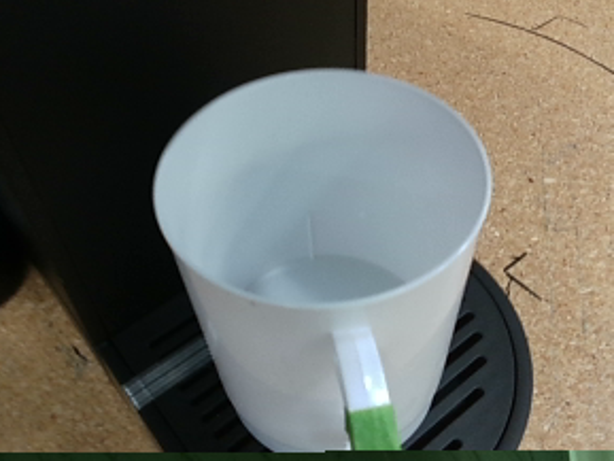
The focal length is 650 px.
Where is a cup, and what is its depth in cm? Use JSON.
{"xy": [328, 207], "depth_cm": 19.8}
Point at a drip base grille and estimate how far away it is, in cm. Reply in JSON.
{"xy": [491, 366], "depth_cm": 19.6}
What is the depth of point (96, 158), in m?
0.169
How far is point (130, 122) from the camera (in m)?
0.170
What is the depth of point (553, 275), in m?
0.253
